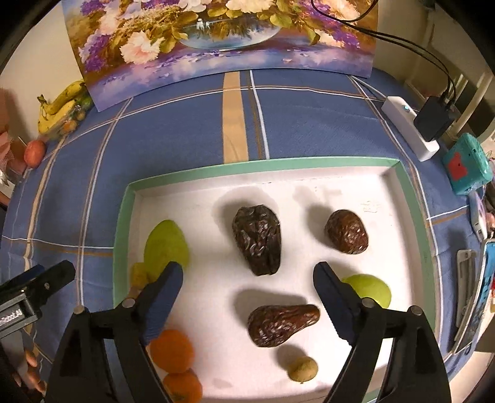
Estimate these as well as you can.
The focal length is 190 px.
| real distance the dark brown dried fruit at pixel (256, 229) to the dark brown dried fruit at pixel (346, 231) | 72 mm |
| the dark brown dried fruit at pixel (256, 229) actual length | 53 mm |
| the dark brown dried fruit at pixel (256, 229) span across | 34 mm |
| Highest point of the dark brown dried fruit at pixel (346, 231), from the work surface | 26 mm |
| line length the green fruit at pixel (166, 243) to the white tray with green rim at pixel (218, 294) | 61 mm |
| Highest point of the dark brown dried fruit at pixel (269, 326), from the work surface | 27 mm |
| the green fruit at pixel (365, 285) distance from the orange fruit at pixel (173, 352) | 151 mm |
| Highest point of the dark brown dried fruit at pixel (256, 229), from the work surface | 27 mm |
